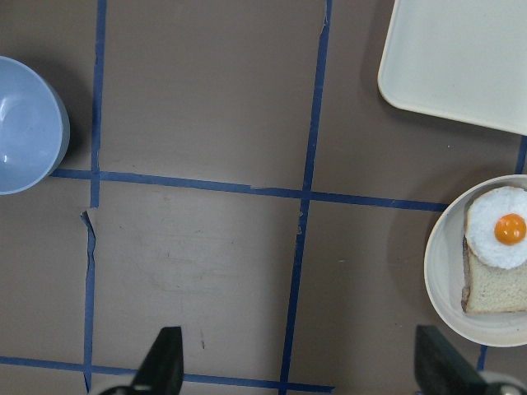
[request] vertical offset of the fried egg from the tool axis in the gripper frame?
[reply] 0.5 in up
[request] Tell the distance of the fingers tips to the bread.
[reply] 14.8 in
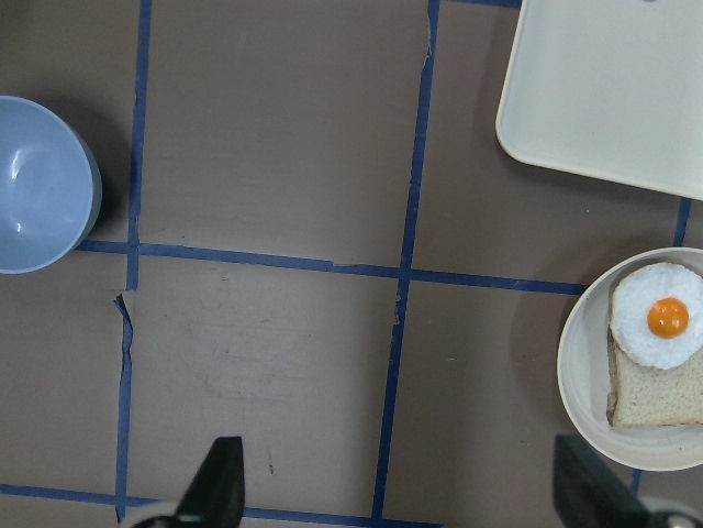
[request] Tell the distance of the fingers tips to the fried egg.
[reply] 14.3 in
